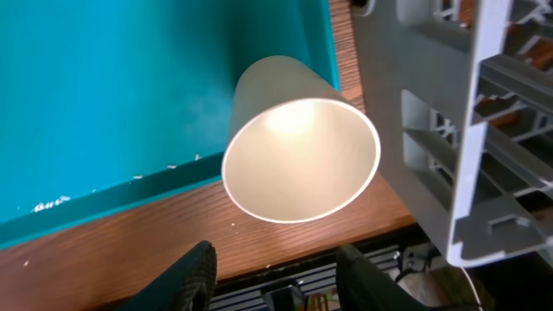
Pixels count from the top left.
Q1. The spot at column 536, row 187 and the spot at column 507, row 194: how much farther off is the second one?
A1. 5.2 cm

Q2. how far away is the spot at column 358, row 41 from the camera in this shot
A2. 18.3 cm

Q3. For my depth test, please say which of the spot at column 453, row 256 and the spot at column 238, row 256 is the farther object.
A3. the spot at column 238, row 256

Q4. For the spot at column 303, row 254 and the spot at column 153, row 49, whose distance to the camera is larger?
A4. the spot at column 303, row 254

